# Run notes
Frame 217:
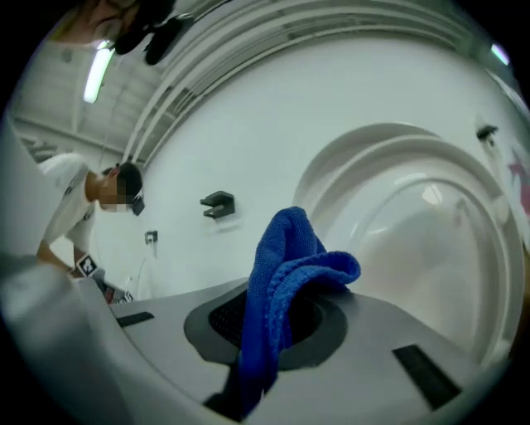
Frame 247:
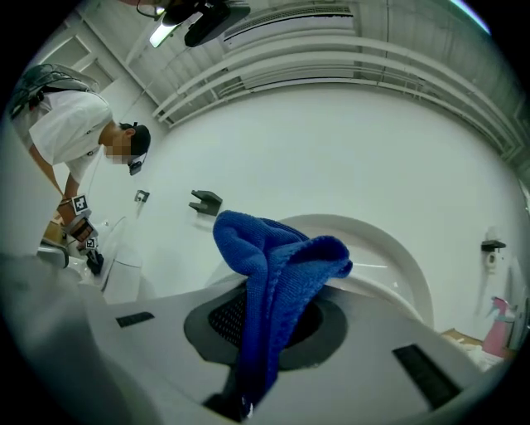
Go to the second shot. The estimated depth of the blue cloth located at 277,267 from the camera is 87 millimeters.
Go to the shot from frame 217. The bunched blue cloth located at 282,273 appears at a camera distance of 77 millimeters.
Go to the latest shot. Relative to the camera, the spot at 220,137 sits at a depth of 1040 millimeters.
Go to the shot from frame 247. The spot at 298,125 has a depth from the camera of 782 millimeters.
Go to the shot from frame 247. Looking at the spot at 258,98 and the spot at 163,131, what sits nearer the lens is the spot at 258,98.
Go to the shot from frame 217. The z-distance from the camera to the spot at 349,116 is 459 millimeters.
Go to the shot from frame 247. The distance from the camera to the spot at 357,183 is 503 millimeters.
